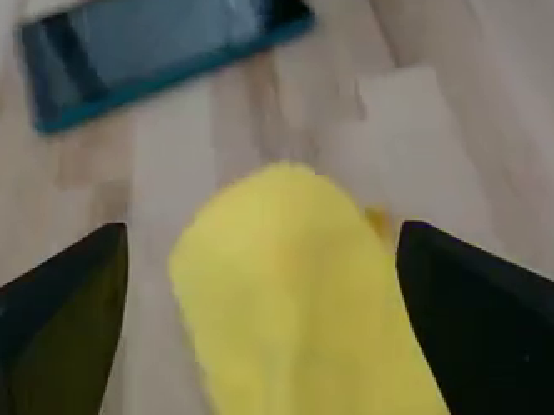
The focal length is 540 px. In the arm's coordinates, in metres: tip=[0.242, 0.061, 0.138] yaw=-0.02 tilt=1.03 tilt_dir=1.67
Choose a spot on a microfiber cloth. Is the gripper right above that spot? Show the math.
Microfiber cloth: at (306, 290)
Where the gripper would land: (304, 409)
Gap right in the picture ≈ 0.005 m
Gap up in the picture ≈ 0.042 m
Picture right, in the arm's axes = (cos(yaw), sin(yaw)) = (cos(-0.02), sin(-0.02)) = (1.000, -0.020)
Picture up, in the arm's axes = (-sin(yaw), cos(yaw)) = (0.020, 1.000)
Move = gap right × picture right + gap up × picture up = 0.005 × (1.000, -0.020) + 0.042 × (0.020, 1.000) = (0.006, 0.042) m
Goal = tip + move = (0.242, 0.061) + (0.006, 0.042) = (0.248, 0.103) m
Length of the move = √(0.006² + 0.042²) = 0.042 m
Lined up (within 0.02 m)? 0.042 ≥ 0.02, so no
